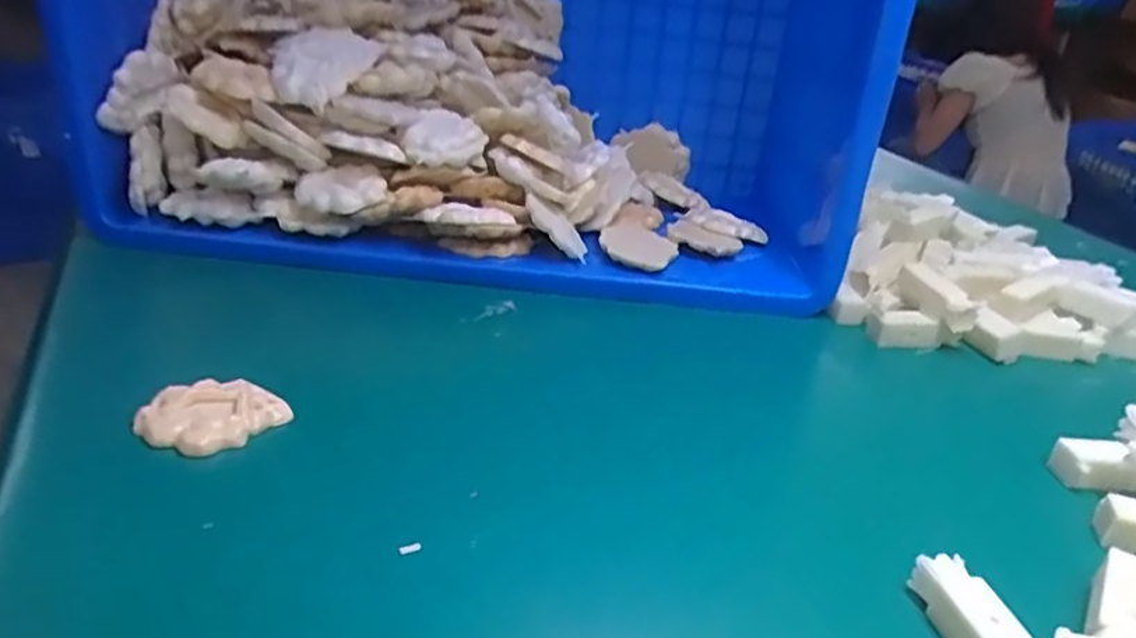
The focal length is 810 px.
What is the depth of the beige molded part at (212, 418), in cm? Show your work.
Edge pixels: (132, 432), (288, 404)
Real size: about 7.8 cm
Apparent size = sqrt((288 - 132)^2 + (432 - 404)^2) = 158 px
Depth = focal length * real size / apparent size = 810 * 7.8 / 158 = 40.0 cm
